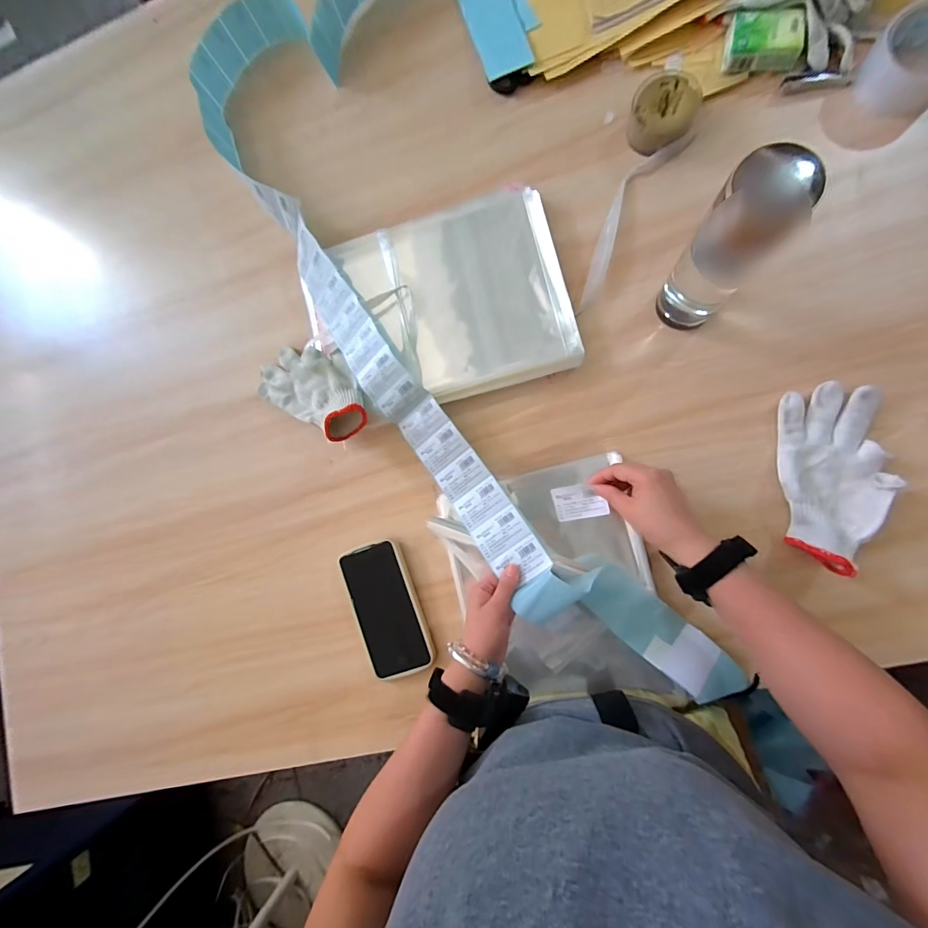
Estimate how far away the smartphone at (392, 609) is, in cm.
49.3
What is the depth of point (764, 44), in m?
0.448
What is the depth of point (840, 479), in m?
0.391
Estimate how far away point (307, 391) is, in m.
0.487
